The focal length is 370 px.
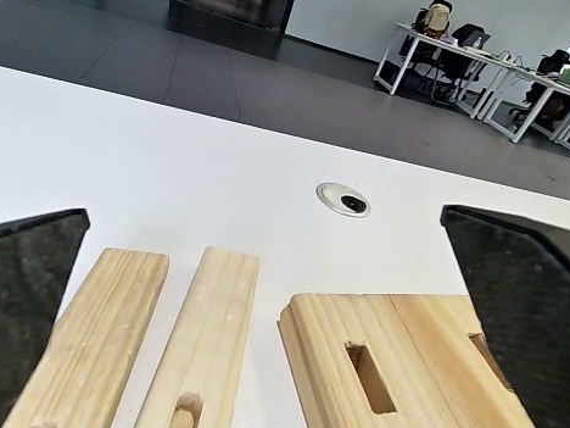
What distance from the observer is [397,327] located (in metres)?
0.219

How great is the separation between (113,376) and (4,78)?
0.382 meters

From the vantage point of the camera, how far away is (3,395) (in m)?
0.064

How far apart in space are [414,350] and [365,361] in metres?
0.032

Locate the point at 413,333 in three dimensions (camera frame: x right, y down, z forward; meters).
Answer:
(0.076, 0.071, 0.219)

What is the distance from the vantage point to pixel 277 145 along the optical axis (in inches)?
18.22

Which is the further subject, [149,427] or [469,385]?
[469,385]

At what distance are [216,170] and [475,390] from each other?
278 millimetres

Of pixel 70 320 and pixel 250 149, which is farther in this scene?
pixel 250 149

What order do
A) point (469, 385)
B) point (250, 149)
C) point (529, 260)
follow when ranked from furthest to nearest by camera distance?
point (250, 149)
point (469, 385)
point (529, 260)

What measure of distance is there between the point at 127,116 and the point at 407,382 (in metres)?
0.372

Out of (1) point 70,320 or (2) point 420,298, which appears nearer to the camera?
(1) point 70,320

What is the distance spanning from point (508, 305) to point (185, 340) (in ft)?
0.489

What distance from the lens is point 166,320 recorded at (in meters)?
0.210

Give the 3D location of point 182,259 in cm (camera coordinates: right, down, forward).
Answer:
(-7.1, 3.1, 25.4)

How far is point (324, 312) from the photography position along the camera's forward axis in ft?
0.693

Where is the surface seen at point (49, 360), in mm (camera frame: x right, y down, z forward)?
(-98, 61, 156)

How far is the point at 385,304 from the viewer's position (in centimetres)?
23.3

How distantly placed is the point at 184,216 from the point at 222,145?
143mm

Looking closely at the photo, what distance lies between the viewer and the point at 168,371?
16.5 cm

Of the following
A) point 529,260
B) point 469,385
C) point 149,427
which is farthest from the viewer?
point 469,385

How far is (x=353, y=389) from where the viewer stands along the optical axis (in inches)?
6.83

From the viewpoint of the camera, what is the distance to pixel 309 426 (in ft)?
0.586
